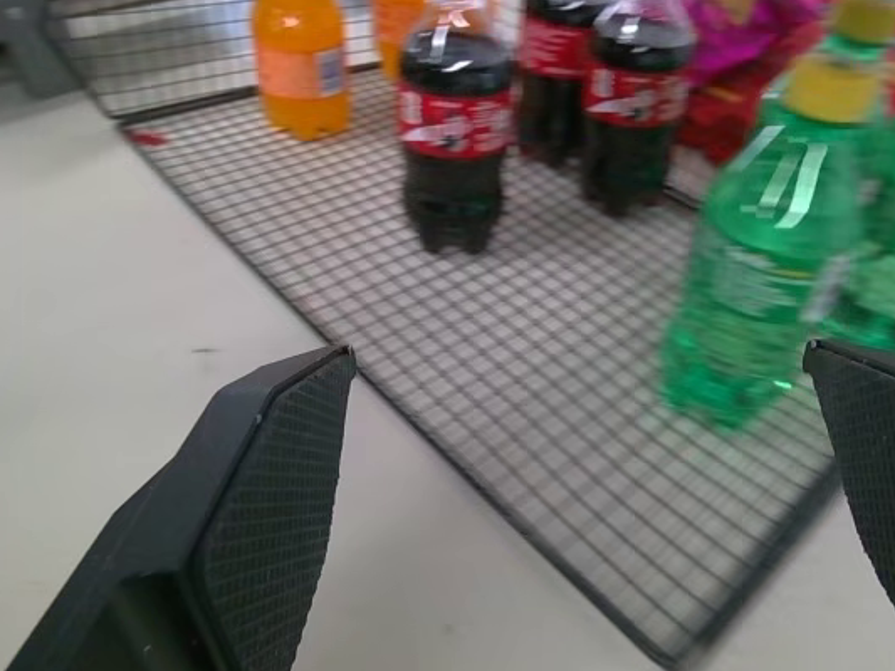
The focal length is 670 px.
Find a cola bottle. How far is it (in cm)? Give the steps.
Position in the image: (454, 98)
Endpoints: (398, 96), (509, 96)
Span in the image = 509 - 398 = 111 px
Physical span ≈ 5.6 cm
Distance = focal length × physical span / span in the image = 670 × 5.6 / 111 = 33.8 cm
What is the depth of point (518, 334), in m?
0.348
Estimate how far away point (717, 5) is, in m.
0.498
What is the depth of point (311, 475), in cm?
8.2
